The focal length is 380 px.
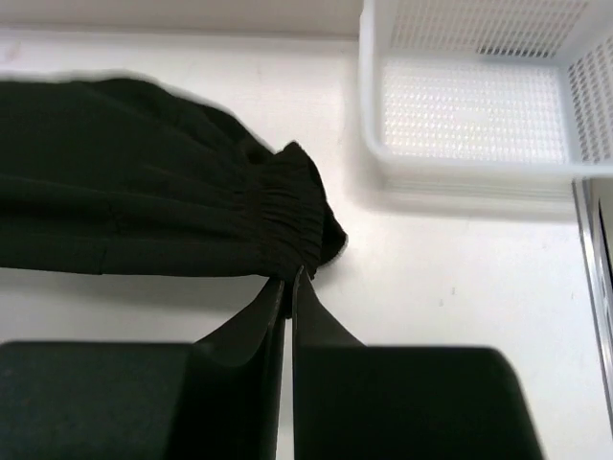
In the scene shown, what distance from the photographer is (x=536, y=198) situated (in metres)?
0.51

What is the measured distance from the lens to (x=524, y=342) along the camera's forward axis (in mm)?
456

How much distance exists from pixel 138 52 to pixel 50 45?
0.14 meters

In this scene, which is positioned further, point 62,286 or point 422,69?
point 422,69

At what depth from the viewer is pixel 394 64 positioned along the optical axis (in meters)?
0.56

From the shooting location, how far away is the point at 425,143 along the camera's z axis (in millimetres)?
525

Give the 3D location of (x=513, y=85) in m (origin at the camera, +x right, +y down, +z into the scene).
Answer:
(0.306, -0.222, 0.549)

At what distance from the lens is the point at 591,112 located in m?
0.50

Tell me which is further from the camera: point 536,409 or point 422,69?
point 422,69

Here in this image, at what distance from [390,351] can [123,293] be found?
50.1 cm

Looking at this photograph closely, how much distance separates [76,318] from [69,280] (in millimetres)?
50

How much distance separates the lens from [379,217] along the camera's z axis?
1.633ft

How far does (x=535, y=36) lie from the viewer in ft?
1.71

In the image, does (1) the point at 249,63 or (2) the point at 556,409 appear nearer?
(2) the point at 556,409

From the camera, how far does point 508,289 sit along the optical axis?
0.47m

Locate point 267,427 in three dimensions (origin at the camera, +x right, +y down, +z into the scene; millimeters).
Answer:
(-8, 38, 73)

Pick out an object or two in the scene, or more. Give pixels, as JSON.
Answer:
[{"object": "gathered elastic waistband", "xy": [279, 216]}]

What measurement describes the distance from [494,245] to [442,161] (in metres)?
0.15
